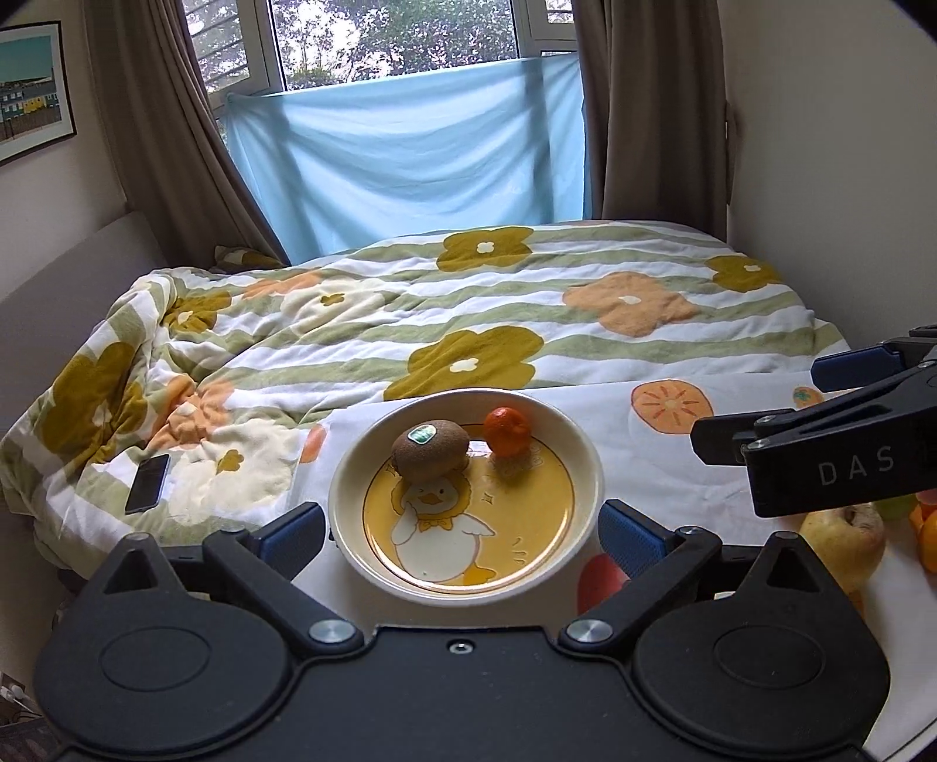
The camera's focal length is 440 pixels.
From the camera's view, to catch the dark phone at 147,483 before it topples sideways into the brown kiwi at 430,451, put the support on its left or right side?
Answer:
Right.
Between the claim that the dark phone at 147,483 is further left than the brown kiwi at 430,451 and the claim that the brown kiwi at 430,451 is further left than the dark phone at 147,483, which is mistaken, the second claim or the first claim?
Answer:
The second claim.
